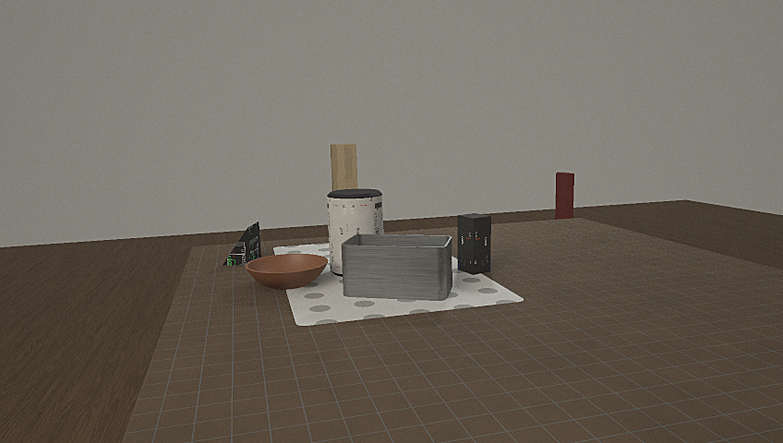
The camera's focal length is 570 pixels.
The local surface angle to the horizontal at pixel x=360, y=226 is 90 deg.
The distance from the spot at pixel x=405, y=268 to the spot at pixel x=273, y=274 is 6.2 inches.
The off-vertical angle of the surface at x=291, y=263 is 37 deg.
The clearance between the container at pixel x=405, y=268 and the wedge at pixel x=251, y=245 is 7.6 inches.
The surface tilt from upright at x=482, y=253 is 0 deg.
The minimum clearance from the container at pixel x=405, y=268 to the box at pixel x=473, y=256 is 2.2 inches.
